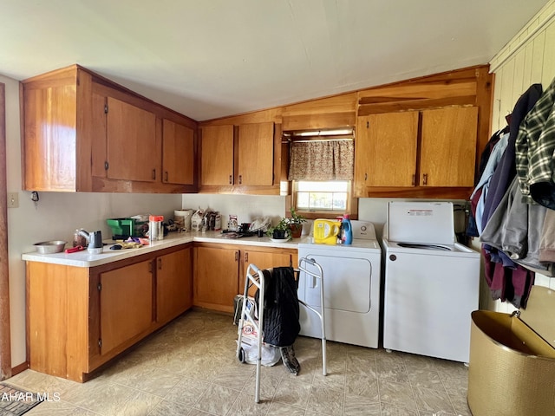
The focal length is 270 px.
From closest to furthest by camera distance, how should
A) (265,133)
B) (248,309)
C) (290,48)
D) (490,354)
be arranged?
(490,354)
(290,48)
(248,309)
(265,133)

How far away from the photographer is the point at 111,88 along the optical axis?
206cm

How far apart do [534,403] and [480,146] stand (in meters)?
1.81

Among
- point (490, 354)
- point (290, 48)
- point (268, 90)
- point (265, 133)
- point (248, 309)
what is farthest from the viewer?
point (265, 133)

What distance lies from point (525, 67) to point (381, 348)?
2343 millimetres

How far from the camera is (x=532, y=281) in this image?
1.55 meters

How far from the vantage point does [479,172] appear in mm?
2090

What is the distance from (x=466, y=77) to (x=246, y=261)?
2600 mm

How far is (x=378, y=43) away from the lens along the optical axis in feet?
5.73

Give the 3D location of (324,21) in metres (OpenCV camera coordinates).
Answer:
(0.26, -1.03, 1.47)

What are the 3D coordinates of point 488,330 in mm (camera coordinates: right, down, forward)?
(1400, 813, 1761)

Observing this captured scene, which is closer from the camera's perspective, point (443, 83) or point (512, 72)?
point (512, 72)

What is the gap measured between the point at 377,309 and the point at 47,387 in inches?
98.8

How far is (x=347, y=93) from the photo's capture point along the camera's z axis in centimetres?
262

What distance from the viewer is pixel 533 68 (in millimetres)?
1636

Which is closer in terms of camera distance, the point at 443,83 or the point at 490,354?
the point at 490,354

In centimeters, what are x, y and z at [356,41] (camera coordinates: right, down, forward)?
(51, -107, 170)

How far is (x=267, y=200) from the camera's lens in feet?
10.7

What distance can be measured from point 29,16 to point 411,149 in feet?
8.75

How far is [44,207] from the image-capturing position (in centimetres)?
207

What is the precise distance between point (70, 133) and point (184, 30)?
1092 millimetres

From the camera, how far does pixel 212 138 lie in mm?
3139

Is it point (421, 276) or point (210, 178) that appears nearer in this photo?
point (421, 276)
